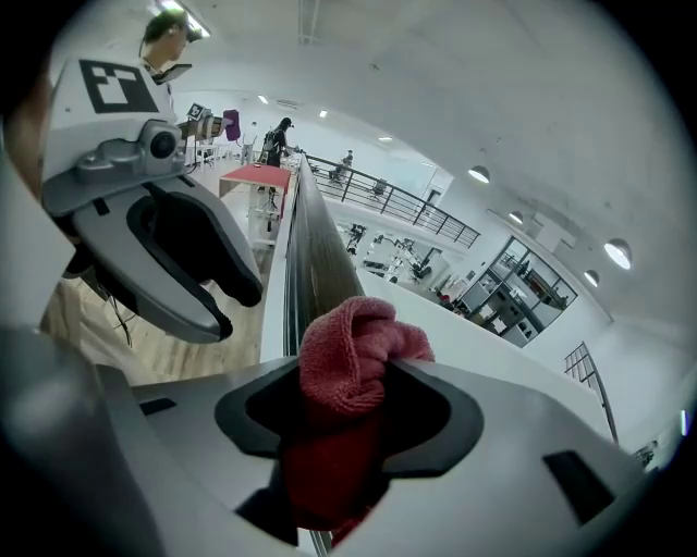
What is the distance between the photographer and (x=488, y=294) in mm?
5948

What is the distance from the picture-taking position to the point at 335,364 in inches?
3.80

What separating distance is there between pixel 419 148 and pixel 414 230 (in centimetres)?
251.2

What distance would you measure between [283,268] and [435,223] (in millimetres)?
5912

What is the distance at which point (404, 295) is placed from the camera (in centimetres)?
219.2

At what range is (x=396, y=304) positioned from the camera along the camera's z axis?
2.307 metres

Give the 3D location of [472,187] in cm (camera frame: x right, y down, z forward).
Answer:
(451.4, -313.4, 457.6)

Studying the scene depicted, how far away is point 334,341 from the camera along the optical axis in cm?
9.9

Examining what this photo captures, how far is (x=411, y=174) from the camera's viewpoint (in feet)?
19.996

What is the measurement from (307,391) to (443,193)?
6.518 m

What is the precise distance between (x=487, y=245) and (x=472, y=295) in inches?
95.16

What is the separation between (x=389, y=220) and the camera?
4.733 metres

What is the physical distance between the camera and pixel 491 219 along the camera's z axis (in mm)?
5648

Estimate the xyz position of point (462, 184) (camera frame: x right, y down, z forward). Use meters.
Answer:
(4.001, -3.121, 4.490)

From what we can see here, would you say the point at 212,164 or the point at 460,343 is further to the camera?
the point at 212,164

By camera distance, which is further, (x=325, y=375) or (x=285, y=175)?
(x=285, y=175)

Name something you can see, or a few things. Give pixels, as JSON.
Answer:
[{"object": "handrail", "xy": [322, 261]}]

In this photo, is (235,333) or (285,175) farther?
(285,175)
